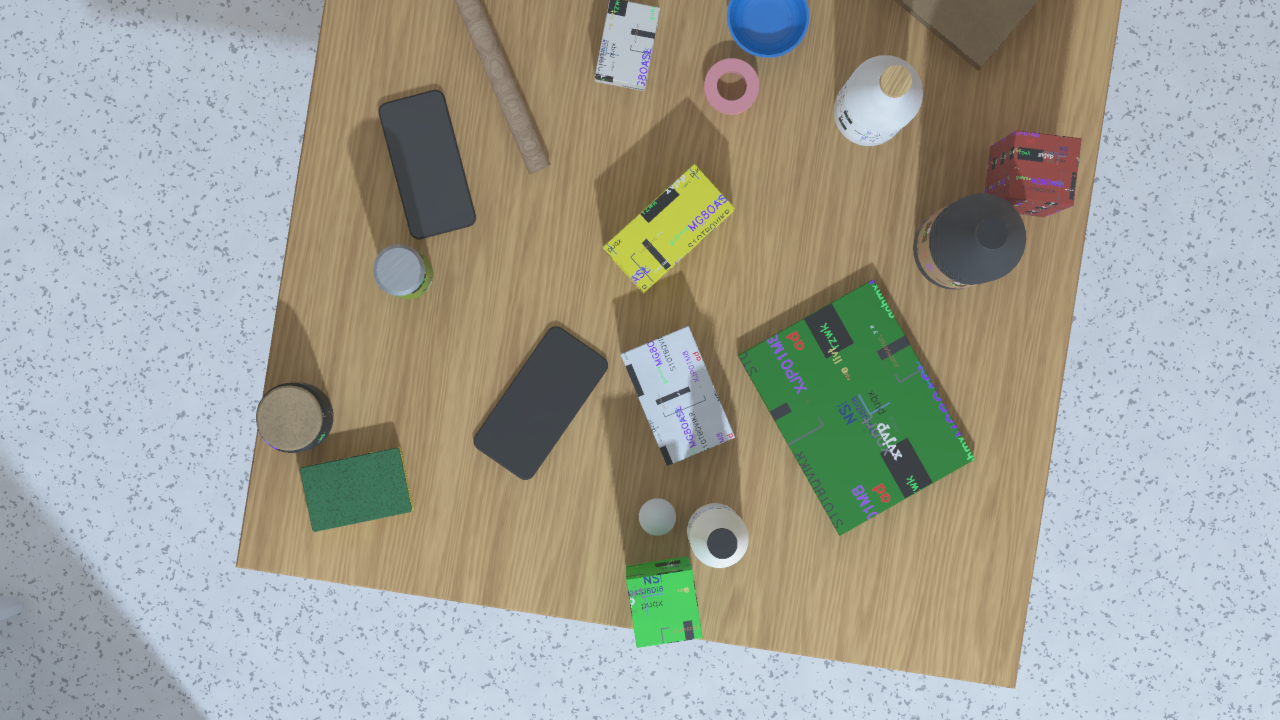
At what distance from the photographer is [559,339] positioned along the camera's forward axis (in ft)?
9.69

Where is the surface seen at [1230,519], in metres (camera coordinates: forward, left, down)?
(3.913, -0.837, 0.226)

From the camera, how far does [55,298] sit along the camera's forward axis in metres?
3.91

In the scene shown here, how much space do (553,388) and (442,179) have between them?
9.96 inches

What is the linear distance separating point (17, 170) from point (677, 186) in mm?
1375

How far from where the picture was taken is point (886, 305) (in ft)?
9.65

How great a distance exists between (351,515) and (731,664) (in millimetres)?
1107

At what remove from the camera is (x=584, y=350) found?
2952 mm

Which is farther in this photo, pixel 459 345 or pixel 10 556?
pixel 10 556

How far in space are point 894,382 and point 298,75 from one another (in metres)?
1.30

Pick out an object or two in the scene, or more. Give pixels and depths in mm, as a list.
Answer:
- can [403,271]: 2826 mm

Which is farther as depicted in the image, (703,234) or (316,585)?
(316,585)

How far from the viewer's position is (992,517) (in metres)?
2.96

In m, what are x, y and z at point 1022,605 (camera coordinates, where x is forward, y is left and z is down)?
(2.961, -0.410, 0.263)

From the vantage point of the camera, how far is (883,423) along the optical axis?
2942mm

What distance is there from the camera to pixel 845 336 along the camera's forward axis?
9.652ft

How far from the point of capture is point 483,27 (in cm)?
293.8
